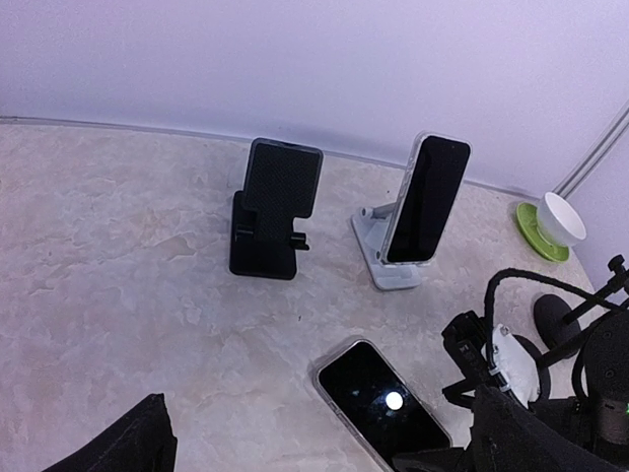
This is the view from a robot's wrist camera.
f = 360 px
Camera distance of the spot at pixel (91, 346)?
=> 259 mm.
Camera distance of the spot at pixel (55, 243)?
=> 303 mm.
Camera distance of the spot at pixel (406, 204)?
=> 354 mm.
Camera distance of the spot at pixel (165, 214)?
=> 374 mm.
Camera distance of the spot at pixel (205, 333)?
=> 307 mm.
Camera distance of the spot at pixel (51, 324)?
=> 255 mm.
